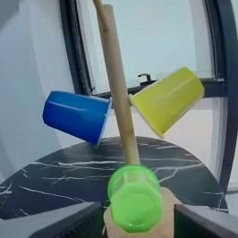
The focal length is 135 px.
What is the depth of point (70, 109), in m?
0.147
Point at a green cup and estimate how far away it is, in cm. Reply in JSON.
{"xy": [134, 198], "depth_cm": 11.1}
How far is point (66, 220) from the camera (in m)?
0.069
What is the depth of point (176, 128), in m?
0.871
